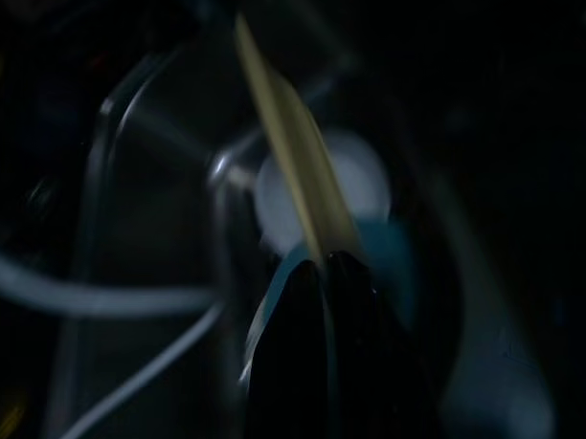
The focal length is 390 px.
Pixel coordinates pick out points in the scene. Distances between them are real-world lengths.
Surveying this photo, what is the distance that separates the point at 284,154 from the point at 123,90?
436 millimetres

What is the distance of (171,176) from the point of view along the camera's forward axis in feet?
1.809

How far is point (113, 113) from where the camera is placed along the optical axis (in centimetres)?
49.6

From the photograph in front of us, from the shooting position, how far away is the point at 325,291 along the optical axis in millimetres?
91

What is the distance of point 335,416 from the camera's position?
0.205 ft

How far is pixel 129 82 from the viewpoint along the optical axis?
483 mm

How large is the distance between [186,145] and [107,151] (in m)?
0.105

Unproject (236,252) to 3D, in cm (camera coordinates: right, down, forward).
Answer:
(-7.5, 4.3, 51.8)

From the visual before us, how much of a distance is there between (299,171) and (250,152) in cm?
45.0

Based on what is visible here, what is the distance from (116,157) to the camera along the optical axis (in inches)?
19.82

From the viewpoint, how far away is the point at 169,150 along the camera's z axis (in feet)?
1.791

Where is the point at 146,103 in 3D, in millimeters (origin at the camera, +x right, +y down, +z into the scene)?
(-190, -150, 502)

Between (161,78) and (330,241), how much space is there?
44.9 centimetres

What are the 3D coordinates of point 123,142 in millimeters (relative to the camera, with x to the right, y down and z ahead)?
(-222, -101, 510)

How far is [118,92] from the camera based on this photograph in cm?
48.7

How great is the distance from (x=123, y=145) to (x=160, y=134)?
2.02 inches

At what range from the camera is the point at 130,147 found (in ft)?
1.694
